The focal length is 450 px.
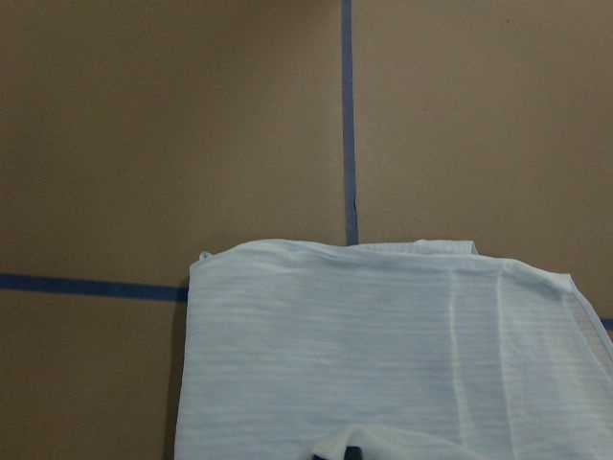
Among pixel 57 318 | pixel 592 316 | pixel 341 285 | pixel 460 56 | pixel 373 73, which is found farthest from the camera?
pixel 460 56

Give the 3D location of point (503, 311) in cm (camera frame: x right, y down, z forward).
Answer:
(15.4, 6.2, 35.0)

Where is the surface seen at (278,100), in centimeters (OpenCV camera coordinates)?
(-2.4, -11.3, 37.9)

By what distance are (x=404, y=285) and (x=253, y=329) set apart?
120 millimetres

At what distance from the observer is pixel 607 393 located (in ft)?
1.132

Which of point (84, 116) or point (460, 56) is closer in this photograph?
point (84, 116)

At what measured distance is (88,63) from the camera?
35.2 centimetres

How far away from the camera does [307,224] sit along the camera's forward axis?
343mm

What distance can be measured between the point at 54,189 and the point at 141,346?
0.127m

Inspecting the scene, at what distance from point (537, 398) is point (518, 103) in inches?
10.98

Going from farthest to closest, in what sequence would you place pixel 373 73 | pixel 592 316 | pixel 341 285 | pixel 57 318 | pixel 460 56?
pixel 460 56 > pixel 373 73 > pixel 592 316 > pixel 341 285 > pixel 57 318

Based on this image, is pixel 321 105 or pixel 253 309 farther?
pixel 321 105

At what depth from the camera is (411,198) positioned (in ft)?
1.225

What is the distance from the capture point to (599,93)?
47.5 centimetres

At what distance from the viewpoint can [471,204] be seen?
386 mm

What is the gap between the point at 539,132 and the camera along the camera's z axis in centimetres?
43.5

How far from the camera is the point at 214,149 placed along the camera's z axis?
13.74 inches

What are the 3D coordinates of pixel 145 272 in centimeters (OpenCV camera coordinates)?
(-11.0, 2.7, 30.4)

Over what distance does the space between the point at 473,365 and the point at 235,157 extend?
23.9 cm

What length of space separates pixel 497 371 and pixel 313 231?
17.2 cm

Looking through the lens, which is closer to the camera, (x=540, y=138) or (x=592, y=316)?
(x=592, y=316)

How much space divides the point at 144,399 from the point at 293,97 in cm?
26.0

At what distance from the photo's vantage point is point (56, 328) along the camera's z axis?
0.917 ft
